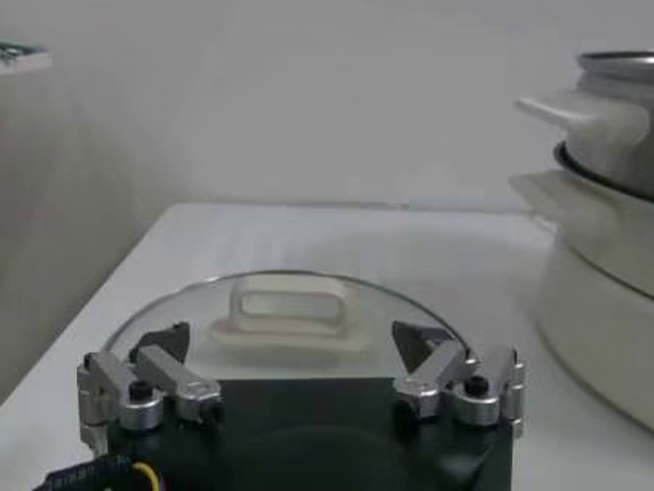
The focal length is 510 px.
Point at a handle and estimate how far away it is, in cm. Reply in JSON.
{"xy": [611, 122], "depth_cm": 29.2}
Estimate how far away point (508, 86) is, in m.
0.627
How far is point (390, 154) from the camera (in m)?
0.672
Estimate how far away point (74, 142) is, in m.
0.715
